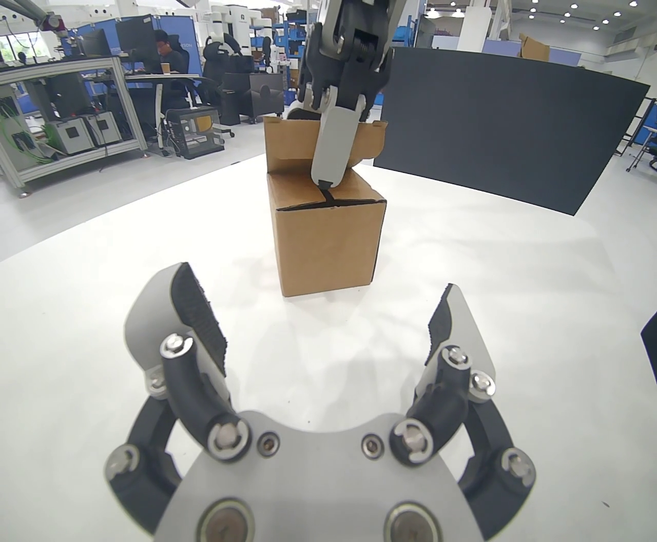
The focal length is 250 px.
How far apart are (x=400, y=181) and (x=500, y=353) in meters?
0.34

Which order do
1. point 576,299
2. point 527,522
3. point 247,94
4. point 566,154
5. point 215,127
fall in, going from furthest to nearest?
point 247,94 → point 215,127 → point 566,154 → point 576,299 → point 527,522

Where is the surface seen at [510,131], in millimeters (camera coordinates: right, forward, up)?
(603, 737, 454)

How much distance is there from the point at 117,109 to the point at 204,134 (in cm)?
92.3

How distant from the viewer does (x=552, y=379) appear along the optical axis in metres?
0.16

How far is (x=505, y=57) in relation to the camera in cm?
64.6

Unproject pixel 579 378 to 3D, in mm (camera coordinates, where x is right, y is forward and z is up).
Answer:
(186, 160, -74)

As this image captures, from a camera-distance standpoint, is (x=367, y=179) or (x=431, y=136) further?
(x=431, y=136)

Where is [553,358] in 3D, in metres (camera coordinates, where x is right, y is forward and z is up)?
(0.175, 0.173, -0.063)

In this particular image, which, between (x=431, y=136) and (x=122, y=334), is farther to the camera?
(x=431, y=136)

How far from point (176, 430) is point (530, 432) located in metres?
0.21

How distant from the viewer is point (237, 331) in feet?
0.62

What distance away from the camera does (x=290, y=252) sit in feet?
0.61

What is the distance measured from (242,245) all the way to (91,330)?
0.15 m

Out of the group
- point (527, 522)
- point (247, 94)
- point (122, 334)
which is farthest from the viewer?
point (247, 94)

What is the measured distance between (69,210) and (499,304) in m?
2.61

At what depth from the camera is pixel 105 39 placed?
221.5 centimetres

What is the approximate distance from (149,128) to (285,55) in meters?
3.78

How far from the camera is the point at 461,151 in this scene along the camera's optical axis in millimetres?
845

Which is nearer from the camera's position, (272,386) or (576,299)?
(272,386)

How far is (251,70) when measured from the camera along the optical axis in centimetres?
384.6

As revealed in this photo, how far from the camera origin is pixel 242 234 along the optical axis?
294 mm

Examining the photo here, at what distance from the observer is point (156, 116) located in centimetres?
250.5
